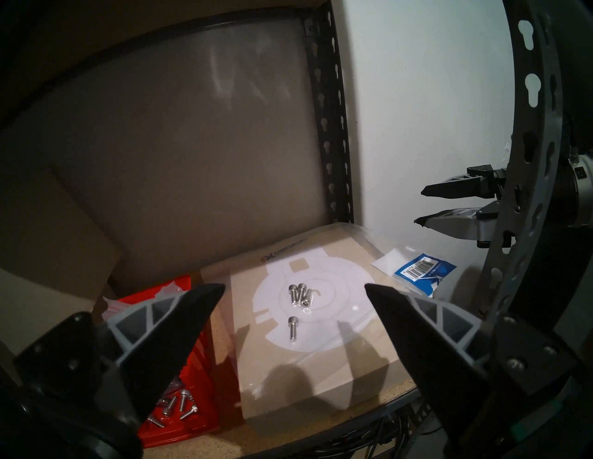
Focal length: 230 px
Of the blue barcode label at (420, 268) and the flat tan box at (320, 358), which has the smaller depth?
I'd say the flat tan box.
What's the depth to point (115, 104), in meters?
Approximately 0.267 meters.
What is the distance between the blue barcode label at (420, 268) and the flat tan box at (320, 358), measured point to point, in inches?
Straight line: 5.7 inches.
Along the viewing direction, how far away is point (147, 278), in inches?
I'd say 15.4 inches.
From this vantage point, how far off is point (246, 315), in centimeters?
Close to 23.0 centimeters.
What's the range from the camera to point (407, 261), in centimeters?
Roughly 25.1 centimeters from the viewpoint.
